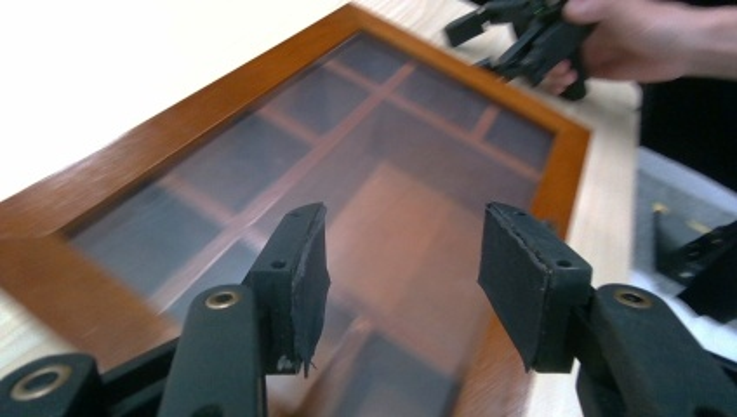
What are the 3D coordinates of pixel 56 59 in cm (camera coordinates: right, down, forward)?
(-21.5, -10.3, 25.8)

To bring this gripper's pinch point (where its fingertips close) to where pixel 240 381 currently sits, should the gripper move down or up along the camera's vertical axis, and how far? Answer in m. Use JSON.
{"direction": "down", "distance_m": 0.016}

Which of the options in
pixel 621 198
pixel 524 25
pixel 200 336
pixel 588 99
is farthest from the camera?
pixel 588 99

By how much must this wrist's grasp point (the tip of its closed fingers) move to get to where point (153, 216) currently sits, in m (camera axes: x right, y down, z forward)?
(-0.098, -0.004, 0.041)

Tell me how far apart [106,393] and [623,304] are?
89 mm

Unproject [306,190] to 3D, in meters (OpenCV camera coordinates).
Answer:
(-0.030, -0.009, 0.186)

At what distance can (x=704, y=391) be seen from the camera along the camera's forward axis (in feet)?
0.16

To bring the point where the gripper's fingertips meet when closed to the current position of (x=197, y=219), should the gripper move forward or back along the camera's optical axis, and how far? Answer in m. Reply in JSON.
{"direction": "forward", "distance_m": 0.046}

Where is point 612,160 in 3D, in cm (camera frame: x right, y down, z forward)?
(22.8, -4.5, 35.0)

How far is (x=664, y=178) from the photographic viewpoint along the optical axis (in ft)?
5.42

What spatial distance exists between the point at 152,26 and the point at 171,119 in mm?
179

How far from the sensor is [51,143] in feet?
0.72

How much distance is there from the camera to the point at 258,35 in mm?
329

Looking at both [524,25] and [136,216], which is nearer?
[136,216]

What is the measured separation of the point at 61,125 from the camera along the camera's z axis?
22.8cm

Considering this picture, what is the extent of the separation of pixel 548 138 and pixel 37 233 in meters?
0.27

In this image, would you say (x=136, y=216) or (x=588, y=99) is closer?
(x=136, y=216)

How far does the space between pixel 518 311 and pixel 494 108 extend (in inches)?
8.25

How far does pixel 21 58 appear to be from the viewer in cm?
25.2

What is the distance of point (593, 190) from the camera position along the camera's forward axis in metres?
0.32

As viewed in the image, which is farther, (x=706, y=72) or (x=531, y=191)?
(x=706, y=72)

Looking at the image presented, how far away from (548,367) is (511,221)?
0.109 ft

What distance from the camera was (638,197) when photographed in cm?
154.0

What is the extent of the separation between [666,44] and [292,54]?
0.30 meters

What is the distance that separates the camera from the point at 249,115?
0.657 feet

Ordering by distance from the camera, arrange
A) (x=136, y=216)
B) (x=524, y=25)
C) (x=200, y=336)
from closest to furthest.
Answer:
1. (x=200, y=336)
2. (x=136, y=216)
3. (x=524, y=25)

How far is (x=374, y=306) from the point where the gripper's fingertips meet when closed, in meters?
0.06
